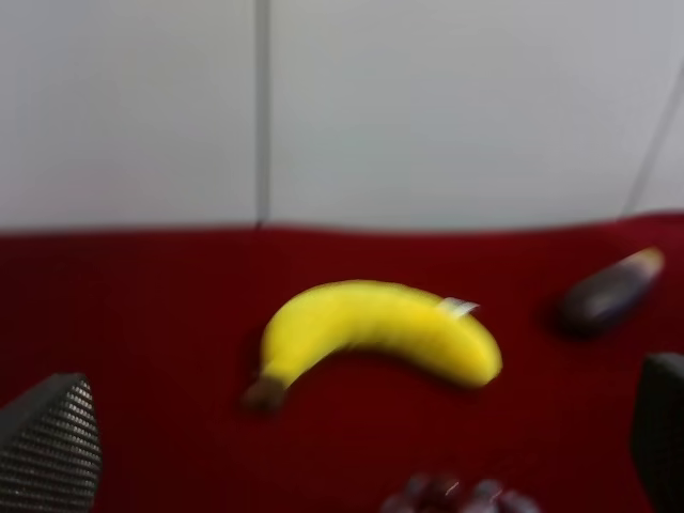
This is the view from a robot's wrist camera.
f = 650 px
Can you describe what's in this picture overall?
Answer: A yellow banana with a small pale tag lies on a deep red surface, with a dark, elongated object with a paler tip to its right and a blurry, shiny reddish cluster at the bottom edge. Behind them are white panels with dark seams, and dark gripper fingers show at the left and right edges. The picture is rather blurry.
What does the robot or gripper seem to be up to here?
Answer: It seems to be approaching the banana, perhaps to pick it up, though nothing is gripped yet.
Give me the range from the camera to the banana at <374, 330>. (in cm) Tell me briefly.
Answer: I'd say 47.6 cm.
